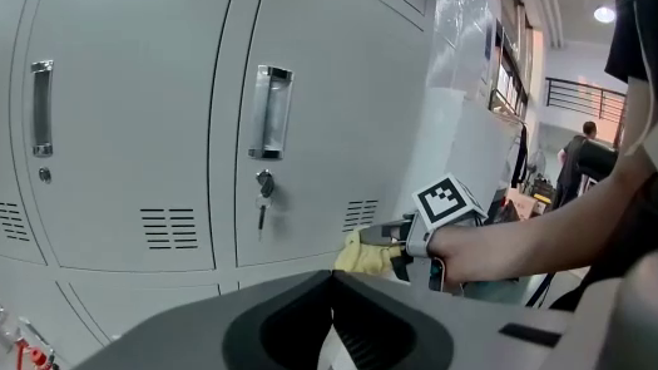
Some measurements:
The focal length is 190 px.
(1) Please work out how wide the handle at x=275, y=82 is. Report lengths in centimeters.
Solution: Roughly 3.9 centimeters.
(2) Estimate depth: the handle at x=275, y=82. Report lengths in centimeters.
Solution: It's 19.7 centimeters away.
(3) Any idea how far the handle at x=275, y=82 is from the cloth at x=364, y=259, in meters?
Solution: Just about 0.295 meters.
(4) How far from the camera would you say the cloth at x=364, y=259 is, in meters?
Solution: That's 0.305 meters.
